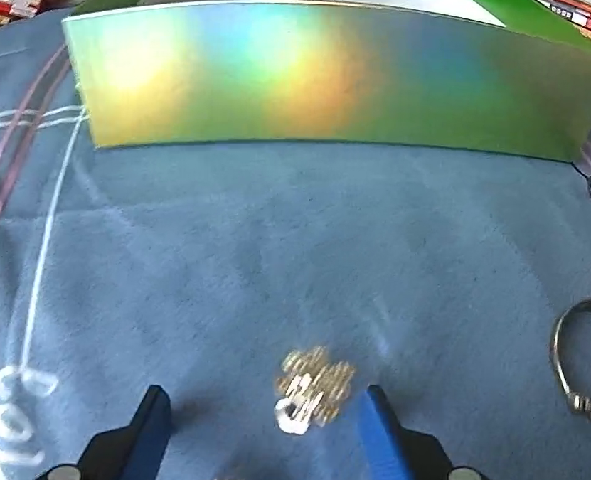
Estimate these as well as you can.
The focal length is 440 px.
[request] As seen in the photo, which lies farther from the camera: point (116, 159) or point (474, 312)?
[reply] Point (116, 159)
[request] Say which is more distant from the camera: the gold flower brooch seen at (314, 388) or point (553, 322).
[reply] Point (553, 322)
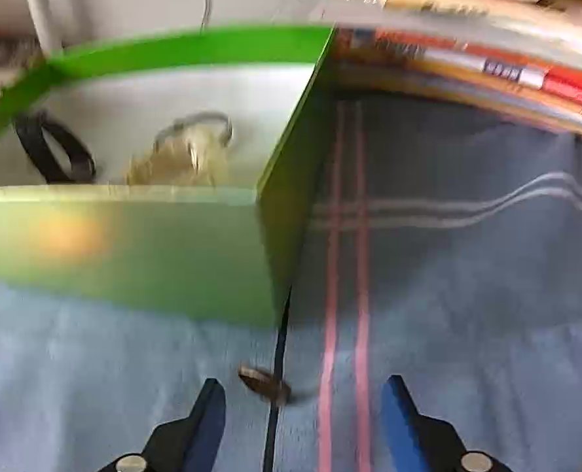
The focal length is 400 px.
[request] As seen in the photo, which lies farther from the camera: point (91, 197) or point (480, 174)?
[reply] Point (480, 174)
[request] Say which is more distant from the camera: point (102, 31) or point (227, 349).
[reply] Point (102, 31)
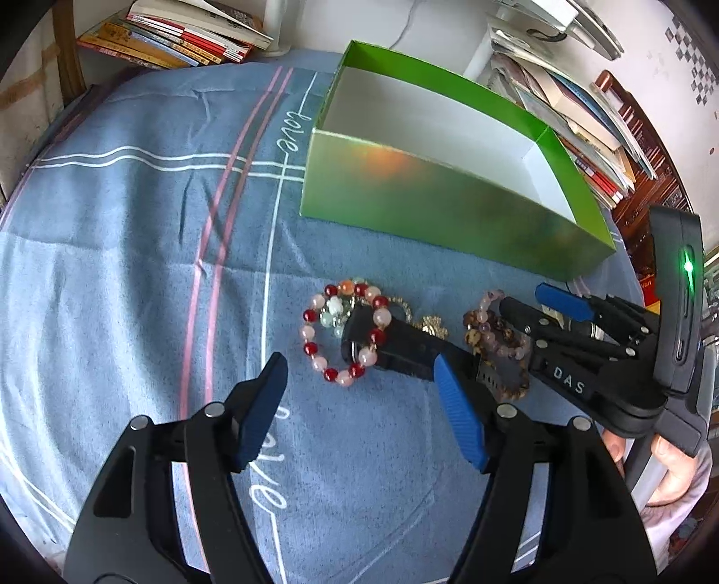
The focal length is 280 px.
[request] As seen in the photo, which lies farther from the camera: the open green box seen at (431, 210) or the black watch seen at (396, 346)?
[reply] The open green box
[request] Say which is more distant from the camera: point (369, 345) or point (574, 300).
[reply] Point (574, 300)
